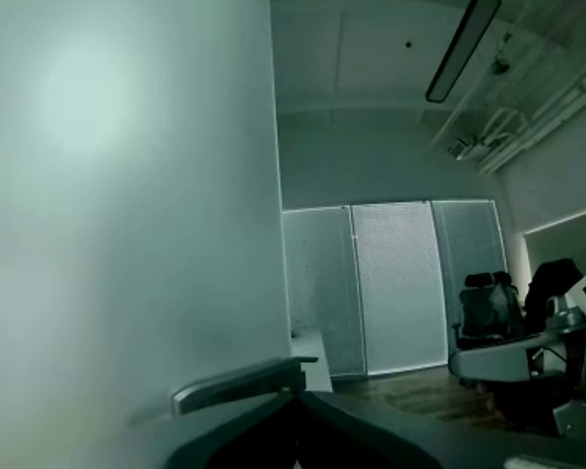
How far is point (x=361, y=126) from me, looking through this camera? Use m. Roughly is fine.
3.47 m
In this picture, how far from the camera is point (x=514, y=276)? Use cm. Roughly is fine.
273 cm
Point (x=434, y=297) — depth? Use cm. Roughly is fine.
272 cm
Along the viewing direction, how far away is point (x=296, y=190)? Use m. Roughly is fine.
3.23 m
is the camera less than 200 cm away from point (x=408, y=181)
No
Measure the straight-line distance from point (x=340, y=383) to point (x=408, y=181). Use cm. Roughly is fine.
287 cm
